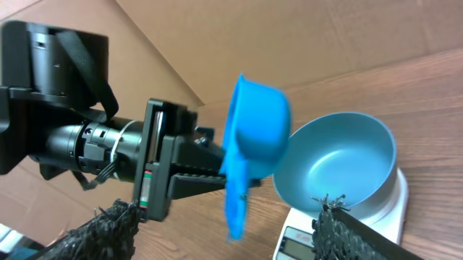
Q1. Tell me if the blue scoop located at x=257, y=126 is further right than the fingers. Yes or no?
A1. yes

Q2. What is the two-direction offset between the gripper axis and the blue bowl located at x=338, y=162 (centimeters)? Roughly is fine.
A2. right 18 / down 14

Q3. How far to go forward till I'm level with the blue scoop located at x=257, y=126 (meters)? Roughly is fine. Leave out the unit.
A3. 0.07

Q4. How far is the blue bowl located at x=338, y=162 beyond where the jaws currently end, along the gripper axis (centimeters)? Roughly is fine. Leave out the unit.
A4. 25

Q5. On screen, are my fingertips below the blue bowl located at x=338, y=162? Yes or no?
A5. yes

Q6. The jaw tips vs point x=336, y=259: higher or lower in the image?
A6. higher

